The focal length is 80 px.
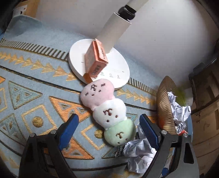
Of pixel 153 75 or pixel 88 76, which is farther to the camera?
pixel 153 75

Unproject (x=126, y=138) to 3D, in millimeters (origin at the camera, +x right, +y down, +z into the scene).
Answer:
(27, 68, 107)

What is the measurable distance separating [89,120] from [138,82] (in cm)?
18.5

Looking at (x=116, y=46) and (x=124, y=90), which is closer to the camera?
(x=124, y=90)

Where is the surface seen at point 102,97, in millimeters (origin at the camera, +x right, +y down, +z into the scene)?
(-9, 9, 118)

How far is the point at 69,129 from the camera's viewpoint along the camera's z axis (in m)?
0.079

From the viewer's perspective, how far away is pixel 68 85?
133mm

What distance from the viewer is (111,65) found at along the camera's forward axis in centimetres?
18.7

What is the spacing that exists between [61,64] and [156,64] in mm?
346

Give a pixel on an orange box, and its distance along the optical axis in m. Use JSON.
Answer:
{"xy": [95, 60], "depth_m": 0.111}

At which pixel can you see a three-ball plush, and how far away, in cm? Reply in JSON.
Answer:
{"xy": [109, 112], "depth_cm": 11.1}

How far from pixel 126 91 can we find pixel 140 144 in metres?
0.128

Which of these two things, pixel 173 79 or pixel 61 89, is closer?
pixel 61 89

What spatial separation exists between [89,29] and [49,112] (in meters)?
0.240

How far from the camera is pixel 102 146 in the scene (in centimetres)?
11.6

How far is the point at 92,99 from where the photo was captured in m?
0.117

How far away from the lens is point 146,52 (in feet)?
0.869

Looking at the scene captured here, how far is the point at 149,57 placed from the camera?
0.914 ft

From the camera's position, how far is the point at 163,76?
36.5cm
